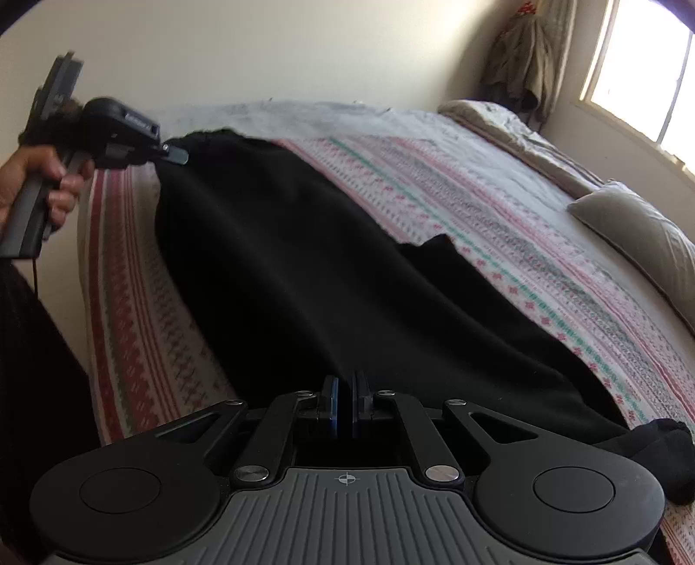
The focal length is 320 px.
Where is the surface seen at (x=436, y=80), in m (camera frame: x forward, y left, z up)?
(1.581, -0.520, 1.334)

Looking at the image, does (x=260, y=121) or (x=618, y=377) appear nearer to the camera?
(x=618, y=377)

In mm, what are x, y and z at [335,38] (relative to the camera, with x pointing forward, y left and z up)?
(1107, 69, 1187)

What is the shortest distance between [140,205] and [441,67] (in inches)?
76.99

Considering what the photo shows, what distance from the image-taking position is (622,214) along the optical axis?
60.6cm

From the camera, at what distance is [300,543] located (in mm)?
39

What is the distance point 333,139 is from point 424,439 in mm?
613

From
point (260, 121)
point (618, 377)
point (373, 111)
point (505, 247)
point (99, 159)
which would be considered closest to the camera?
point (99, 159)

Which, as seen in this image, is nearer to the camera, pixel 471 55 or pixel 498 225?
pixel 498 225

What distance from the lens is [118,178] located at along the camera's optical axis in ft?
1.037

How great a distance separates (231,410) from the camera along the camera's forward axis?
0.259 ft

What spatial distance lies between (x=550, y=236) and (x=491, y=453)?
0.606 meters

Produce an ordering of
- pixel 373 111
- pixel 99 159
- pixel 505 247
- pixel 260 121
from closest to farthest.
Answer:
pixel 99 159 < pixel 505 247 < pixel 260 121 < pixel 373 111

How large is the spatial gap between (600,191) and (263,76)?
1.316 metres

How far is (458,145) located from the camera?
2.694 feet

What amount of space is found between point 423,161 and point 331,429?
2.052ft

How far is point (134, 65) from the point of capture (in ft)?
2.457

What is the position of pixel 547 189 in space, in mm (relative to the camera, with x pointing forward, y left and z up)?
(783, -578, 324)

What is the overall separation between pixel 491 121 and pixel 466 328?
3.859 ft

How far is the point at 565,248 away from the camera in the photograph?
50.9 cm

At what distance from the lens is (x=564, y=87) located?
1.537m

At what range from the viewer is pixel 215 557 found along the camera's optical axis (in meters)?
0.033

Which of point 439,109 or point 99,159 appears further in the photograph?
point 439,109
